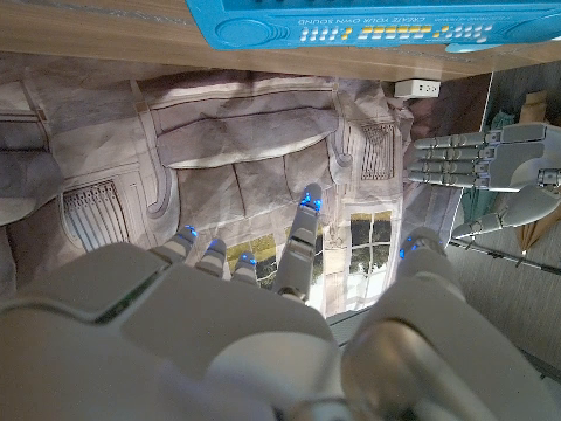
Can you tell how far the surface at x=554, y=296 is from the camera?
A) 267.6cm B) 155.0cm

B

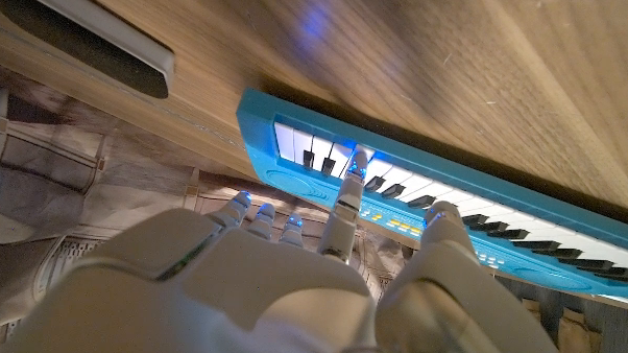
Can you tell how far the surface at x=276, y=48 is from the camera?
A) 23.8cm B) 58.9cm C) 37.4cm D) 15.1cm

D

